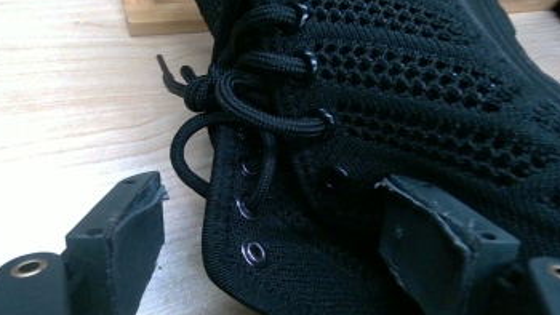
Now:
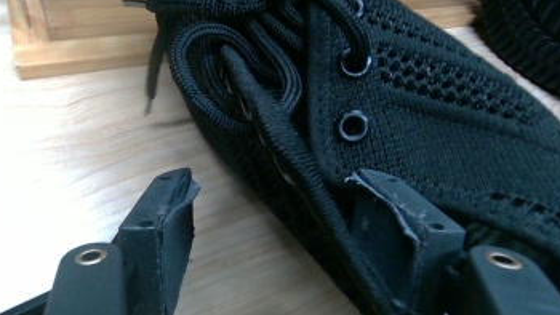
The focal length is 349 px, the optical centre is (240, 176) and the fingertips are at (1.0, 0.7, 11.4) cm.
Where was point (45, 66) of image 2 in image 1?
[152, 24]
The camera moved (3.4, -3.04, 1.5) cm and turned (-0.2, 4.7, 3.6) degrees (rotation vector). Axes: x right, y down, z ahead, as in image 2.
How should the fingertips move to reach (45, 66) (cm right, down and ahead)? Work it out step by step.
Same point in image 1: (152, 24)
Lens distortion: small
Corrected for the turn = (152, 24) rotated by (0.2, -4.7, -3.6) degrees = (111, 26)
Parallax in x = 111 - 45 = 66 px
Pixels from centre = 111 - 240 = -129 px
Depth = (focal length * move right - pixels from centre * move ahead) / parallax = (349 * 3.4 - (-129) * 1.5) / 66 = (1186.6 - (-193.5)) / 66 = 1380.1 / 66 = 20.9 cm
Right of the camera ~ -11.8 cm
Down from the camera ~ -6.7 cm
From the fingertips = (right, down, depth) - fingertips = (-11.8, -6.7, 20.9) - (1.0, 0.7, 11.4) = (-12.8, -7.4, 9.5) cm
Between the fingers? no
